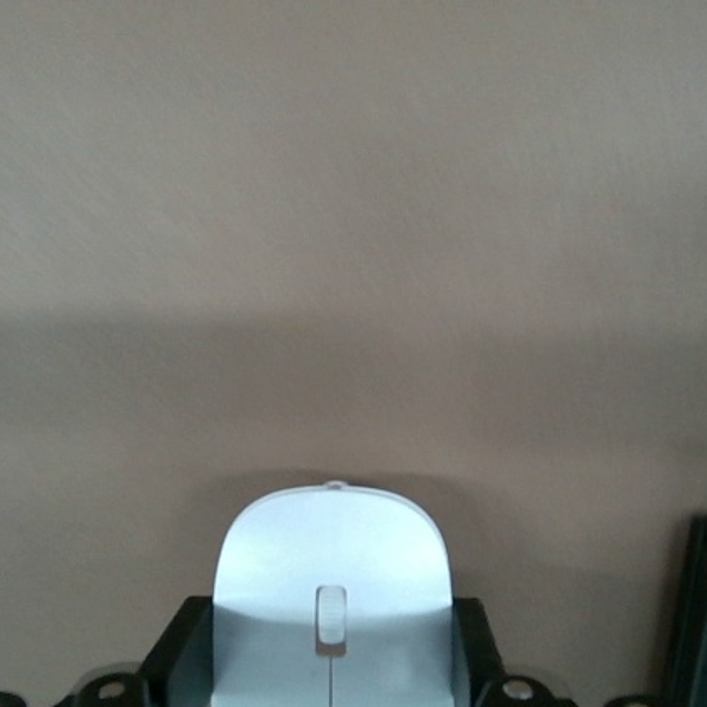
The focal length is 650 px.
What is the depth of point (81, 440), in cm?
17.0
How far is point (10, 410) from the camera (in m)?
0.170
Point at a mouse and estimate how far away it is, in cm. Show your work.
Pixel: (331, 600)
Edge pixels: (213, 641), (452, 641)
Span in the image = 452 - 213 = 239 px
Actual span ~ 5.4 cm
Distance = focal length * actual span / span in the image = 650 * 5.4 / 239 = 14.7 cm
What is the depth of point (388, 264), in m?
0.160
